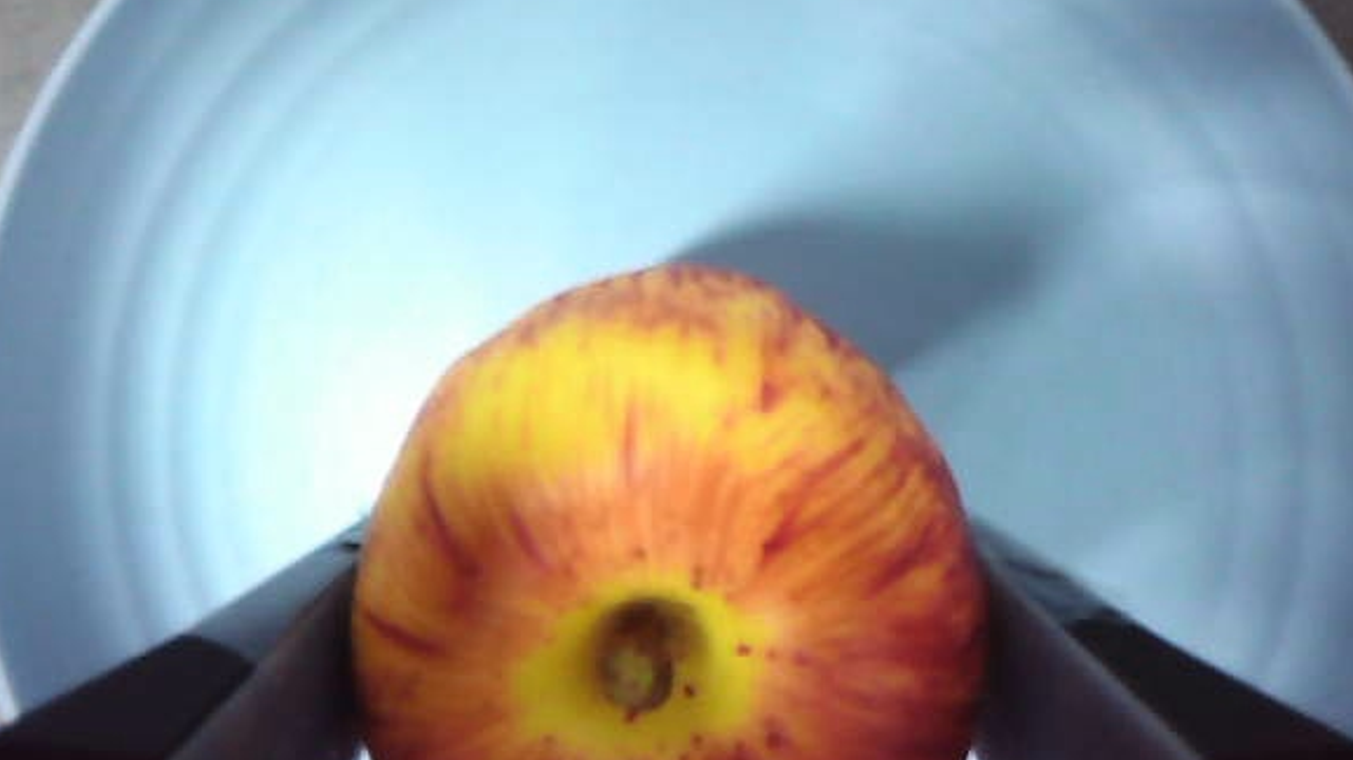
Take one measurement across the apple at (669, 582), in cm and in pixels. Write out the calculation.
True span ≈ 5.9 cm
Edges: (357, 582), (981, 582)
Span in pixels = 981 - 357 = 624 px
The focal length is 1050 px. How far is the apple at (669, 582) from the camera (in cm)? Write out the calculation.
Distance = focal length · true span / span in pixels = 1050 · 5.9 / 624 = 9.9 cm
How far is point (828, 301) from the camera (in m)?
0.157
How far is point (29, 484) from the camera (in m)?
0.151
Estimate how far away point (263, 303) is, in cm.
15.9
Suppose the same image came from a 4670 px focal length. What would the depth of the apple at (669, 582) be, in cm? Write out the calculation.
Distance = focal length · true span / span in pixels = 4670 · 5.9 / 624 = 44.2 cm
